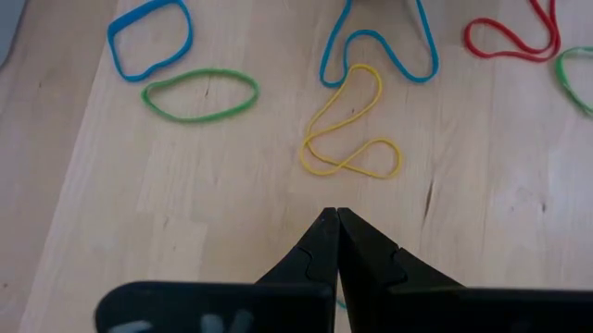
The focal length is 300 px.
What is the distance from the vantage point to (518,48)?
232 millimetres

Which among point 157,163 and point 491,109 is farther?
point 491,109

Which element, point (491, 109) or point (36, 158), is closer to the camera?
point (36, 158)

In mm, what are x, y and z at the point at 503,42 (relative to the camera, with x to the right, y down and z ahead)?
(159, -100, 232)

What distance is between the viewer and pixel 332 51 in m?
0.22

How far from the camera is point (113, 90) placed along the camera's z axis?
19.7 centimetres

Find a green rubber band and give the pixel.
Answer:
(201, 95)

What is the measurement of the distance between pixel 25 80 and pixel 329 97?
20.0cm

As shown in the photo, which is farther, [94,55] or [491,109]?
[491,109]

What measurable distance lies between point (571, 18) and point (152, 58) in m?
0.33

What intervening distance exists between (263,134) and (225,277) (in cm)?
9.5

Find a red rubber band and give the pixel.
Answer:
(511, 36)

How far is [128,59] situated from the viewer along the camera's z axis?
20.1 centimetres

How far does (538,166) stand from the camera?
218 mm

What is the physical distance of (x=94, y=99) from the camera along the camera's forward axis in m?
0.20

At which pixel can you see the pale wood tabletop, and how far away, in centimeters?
(140, 203), 18.8 centimeters

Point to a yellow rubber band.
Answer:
(350, 120)

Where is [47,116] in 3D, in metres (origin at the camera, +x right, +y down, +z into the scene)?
(-0.162, -0.035, 0.191)

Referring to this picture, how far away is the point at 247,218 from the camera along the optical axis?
7.59 inches

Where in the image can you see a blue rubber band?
[389,54]

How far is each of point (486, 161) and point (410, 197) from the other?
6.5 centimetres

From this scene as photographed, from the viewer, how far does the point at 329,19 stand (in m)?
0.22
